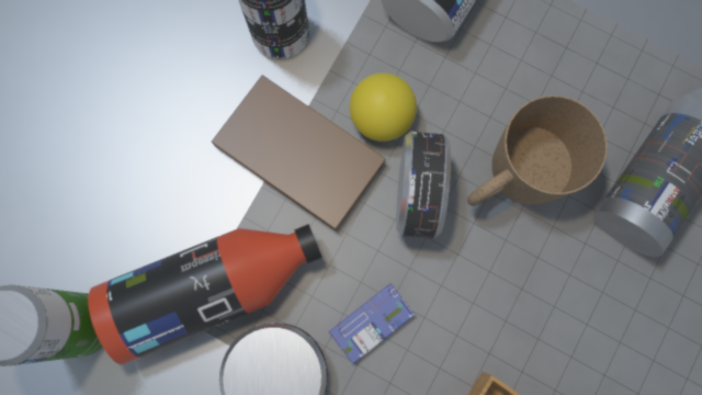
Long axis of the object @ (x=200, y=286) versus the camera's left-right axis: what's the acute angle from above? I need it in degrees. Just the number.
22
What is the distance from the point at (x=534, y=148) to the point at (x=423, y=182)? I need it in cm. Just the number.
13.7
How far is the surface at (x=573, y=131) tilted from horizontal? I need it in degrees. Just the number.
86
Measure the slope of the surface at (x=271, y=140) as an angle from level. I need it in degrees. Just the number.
0
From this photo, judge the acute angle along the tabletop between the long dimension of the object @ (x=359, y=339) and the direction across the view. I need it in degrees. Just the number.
38
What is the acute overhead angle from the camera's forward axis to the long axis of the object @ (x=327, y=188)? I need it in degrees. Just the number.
54
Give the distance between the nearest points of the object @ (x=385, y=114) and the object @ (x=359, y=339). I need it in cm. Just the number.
12.0
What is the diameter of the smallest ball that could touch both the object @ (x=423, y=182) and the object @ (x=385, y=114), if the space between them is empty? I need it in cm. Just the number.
0.6
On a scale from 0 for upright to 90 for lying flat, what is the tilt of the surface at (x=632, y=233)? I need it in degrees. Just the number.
0
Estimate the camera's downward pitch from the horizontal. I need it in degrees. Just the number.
80
